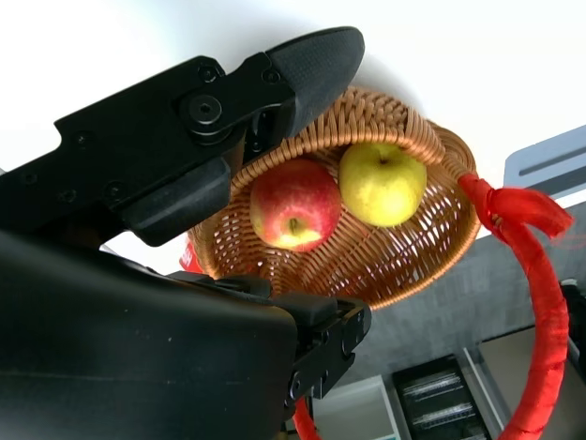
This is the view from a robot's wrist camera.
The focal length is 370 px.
Prompt: Quick one: depth of the spot at pixel x=390, y=405? Answer in inches. Roughly is fine.
Response: approximately 100 inches

Prompt: I need the actual distance from the spot at pixel x=390, y=405 to the spot at pixel x=503, y=168, not the on-screen one. Answer in inches. Roughly is fine.
Response: approximately 104 inches

Prompt: Find the distance between the spot at pixel x=513, y=342 and the camera. Answer in inches. Roughly is fine.
Response: approximately 90 inches

Prompt: Estimate the distance between the camera and the spot at pixel x=55, y=33. Answer in inches. Roughly is fine.
Response: approximately 8 inches

Prompt: Which of these is closer to the viewer: the spot at pixel x=69, y=83 or the spot at pixel x=266, y=78?
Response: the spot at pixel x=266, y=78

Prompt: Depth of the spot at pixel x=503, y=168 from the viewer? Answer in inches. Roughly is fine.
Response: approximately 13 inches

